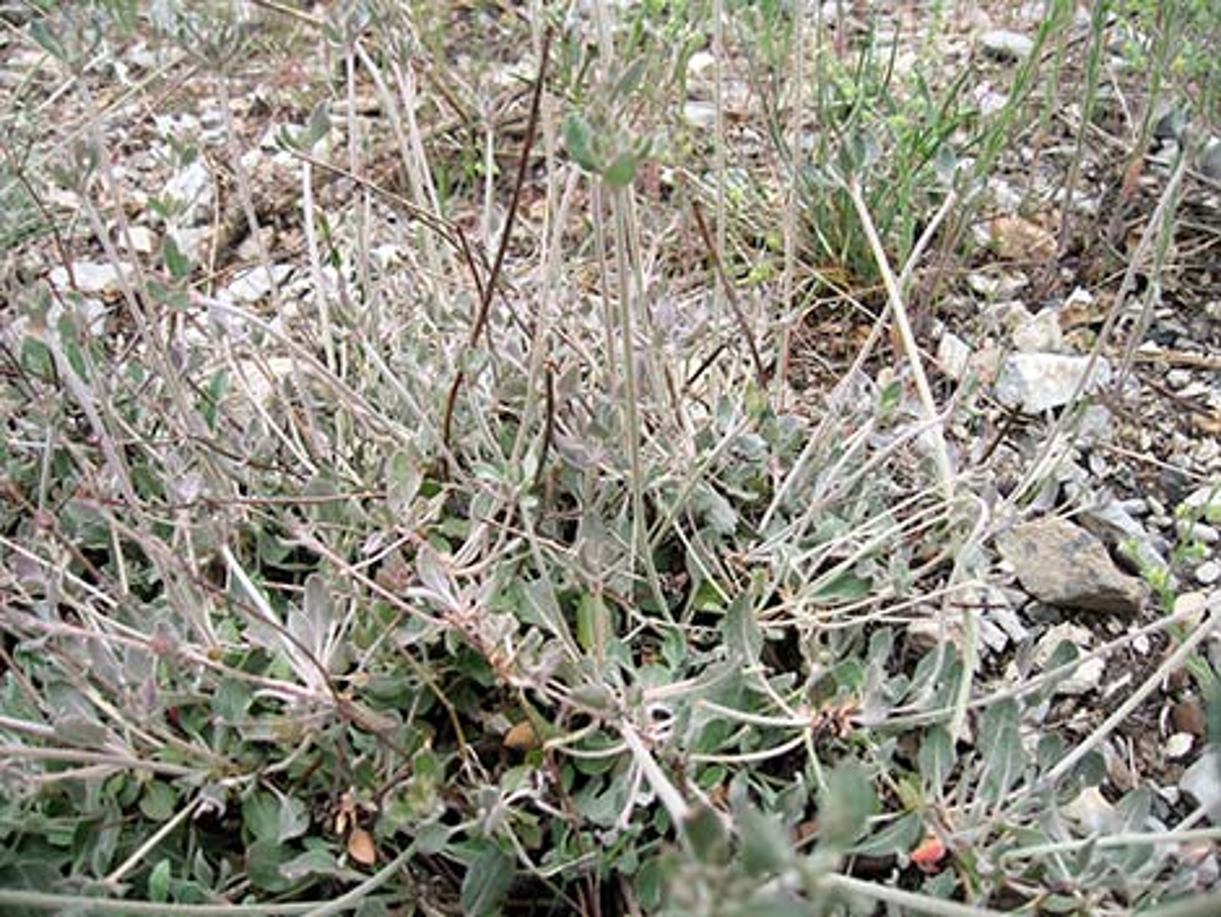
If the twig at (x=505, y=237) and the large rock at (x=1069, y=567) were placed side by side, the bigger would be the twig.
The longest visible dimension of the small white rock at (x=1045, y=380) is 1.8 inches.
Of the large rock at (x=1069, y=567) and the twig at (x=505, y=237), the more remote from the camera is the large rock.
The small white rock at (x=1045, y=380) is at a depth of 31.8 inches.
